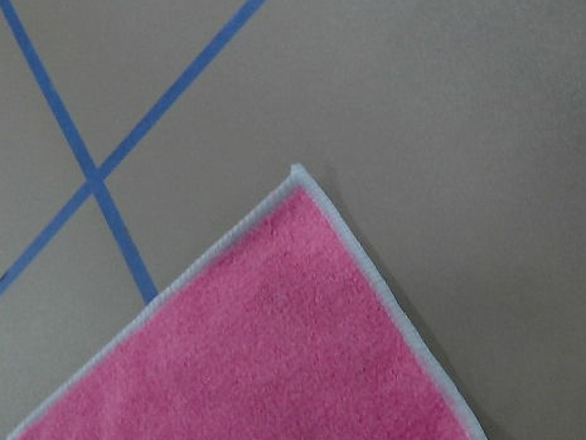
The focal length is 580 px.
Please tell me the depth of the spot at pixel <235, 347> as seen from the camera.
It's roughly 28 centimeters from the lens.
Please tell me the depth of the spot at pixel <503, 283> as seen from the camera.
It's roughly 22 centimeters from the lens.
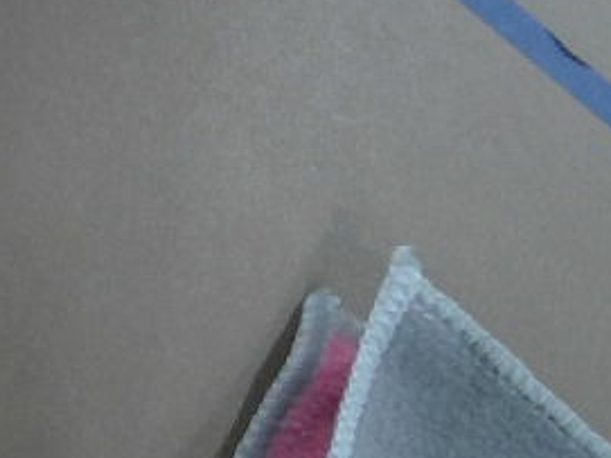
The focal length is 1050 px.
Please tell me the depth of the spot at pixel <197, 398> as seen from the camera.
It's roughly 19 centimeters from the lens.
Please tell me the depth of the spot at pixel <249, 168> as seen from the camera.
It's roughly 21 centimeters from the lens.
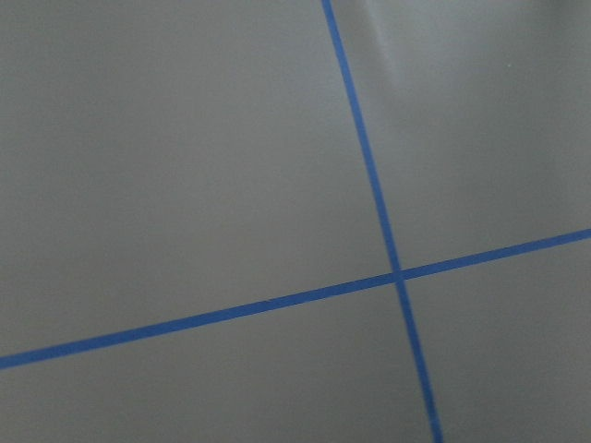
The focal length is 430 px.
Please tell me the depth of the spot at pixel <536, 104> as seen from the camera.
It's roughly 51 centimeters from the lens.
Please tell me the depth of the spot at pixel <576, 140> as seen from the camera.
It's roughly 51 centimeters from the lens.
